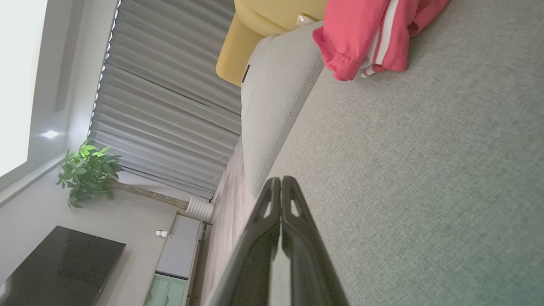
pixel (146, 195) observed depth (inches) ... 139.7
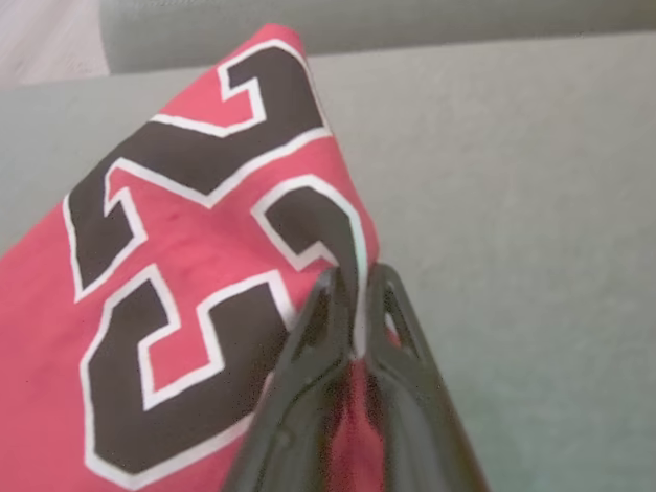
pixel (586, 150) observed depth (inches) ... 8.8
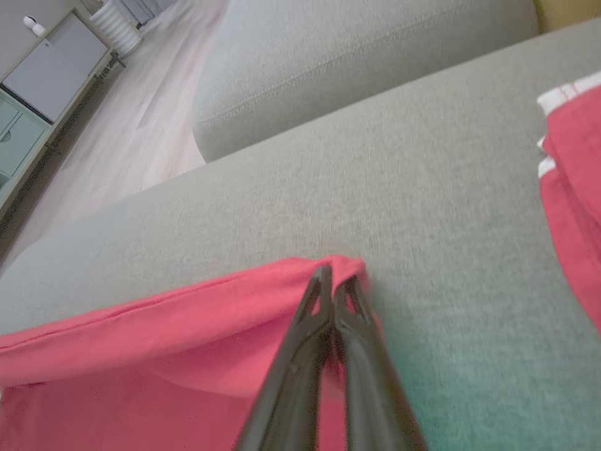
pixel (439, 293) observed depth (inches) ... 5.9
